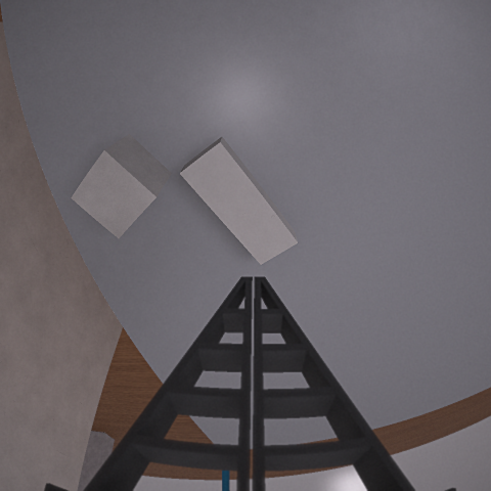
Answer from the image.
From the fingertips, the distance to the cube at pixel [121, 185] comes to 0.099 m.
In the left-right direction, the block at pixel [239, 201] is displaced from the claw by 0.009 m left.
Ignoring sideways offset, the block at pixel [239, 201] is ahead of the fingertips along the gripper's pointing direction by 0.087 m.
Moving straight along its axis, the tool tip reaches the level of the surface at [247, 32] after 0.102 m.
